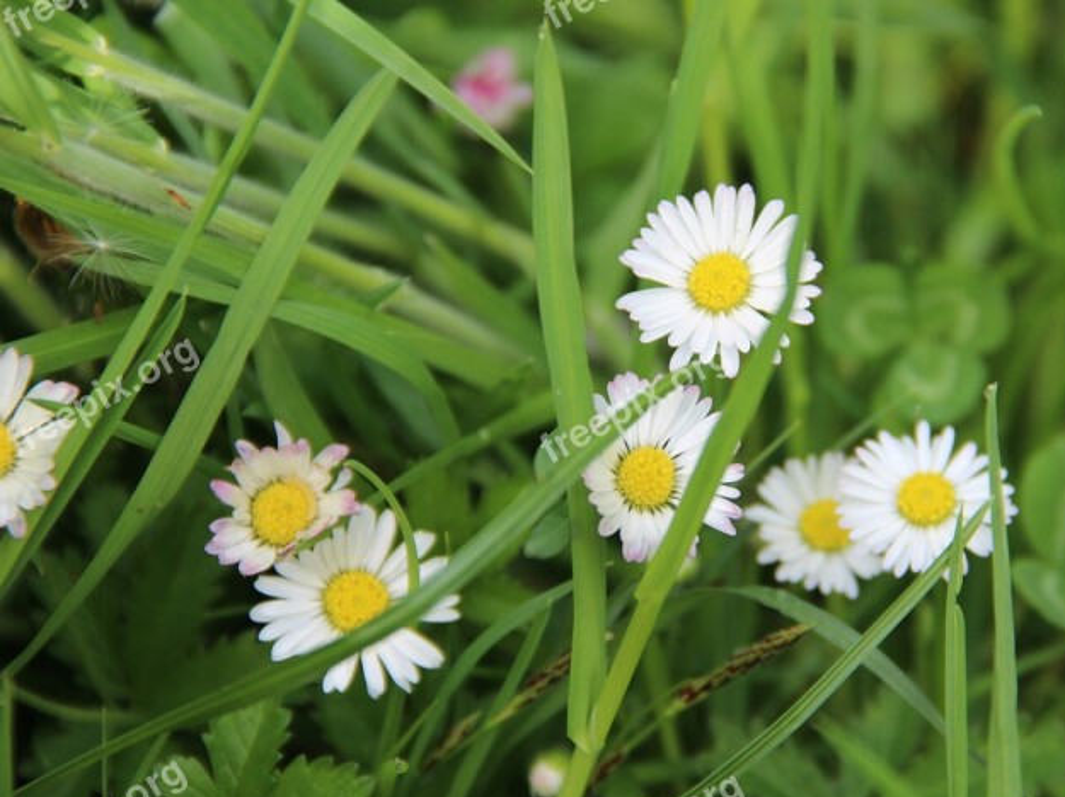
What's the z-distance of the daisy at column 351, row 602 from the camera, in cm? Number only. 22
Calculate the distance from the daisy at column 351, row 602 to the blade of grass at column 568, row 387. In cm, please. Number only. 3
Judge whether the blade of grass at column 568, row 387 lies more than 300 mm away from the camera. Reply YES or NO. NO.
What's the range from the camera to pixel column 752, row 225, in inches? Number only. 9
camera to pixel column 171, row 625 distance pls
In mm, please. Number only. 229
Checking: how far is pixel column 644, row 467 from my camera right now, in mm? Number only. 211
